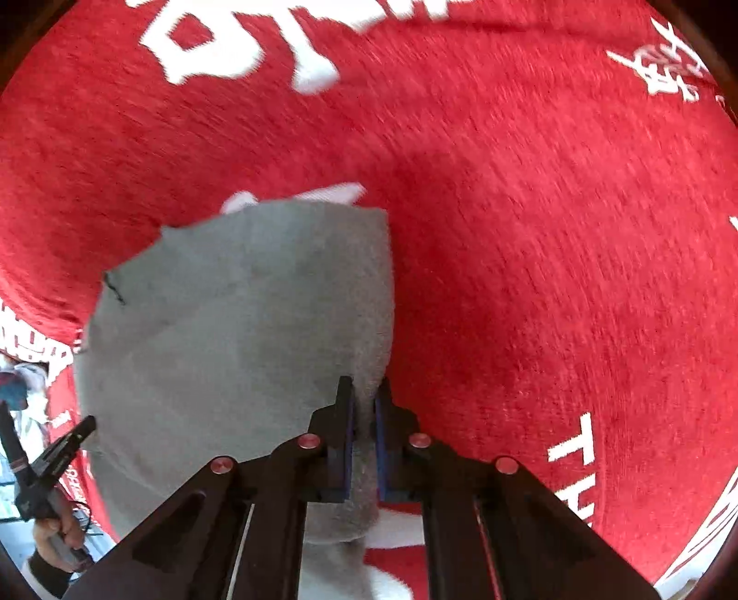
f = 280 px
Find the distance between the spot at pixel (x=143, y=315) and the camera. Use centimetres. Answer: 19.4 centimetres
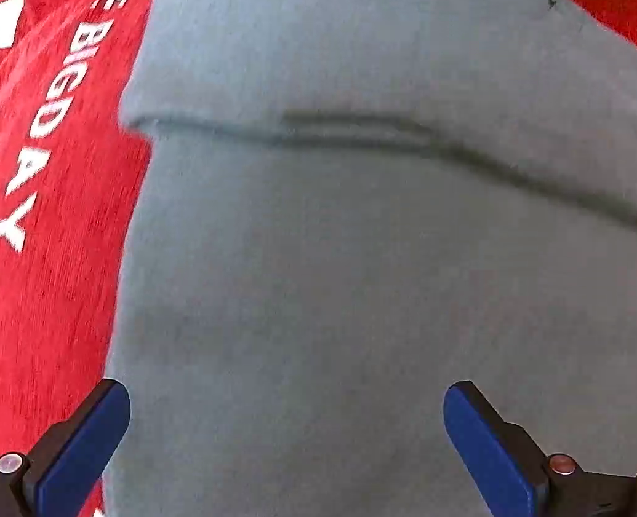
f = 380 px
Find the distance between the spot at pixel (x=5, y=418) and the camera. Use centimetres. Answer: 13.9 centimetres
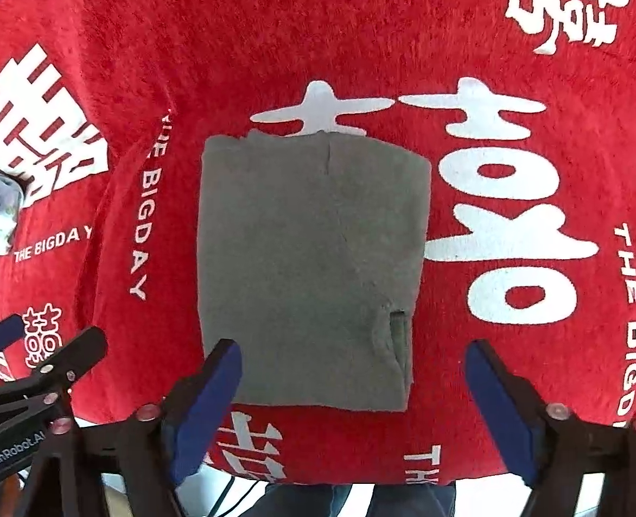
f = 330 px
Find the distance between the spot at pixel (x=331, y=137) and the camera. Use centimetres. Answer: 33.1 centimetres
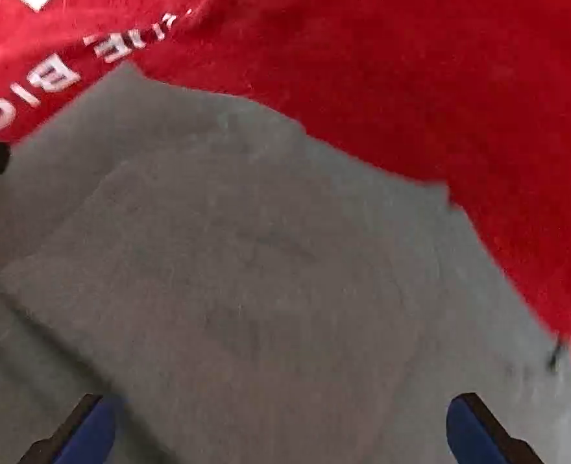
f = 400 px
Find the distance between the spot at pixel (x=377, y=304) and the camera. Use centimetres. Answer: 19.0 centimetres
